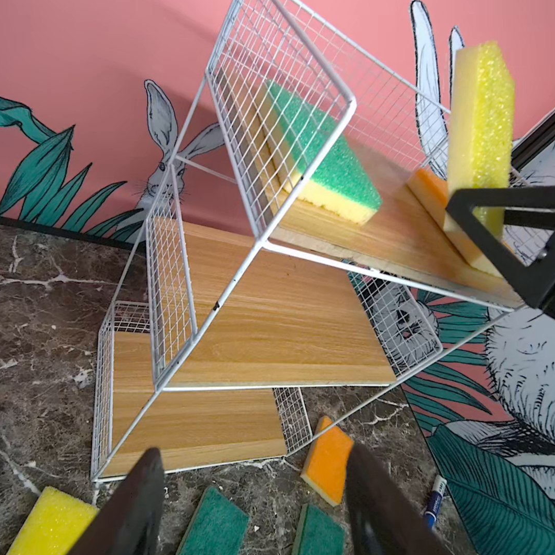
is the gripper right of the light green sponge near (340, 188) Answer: no
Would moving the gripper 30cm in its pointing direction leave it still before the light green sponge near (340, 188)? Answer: no
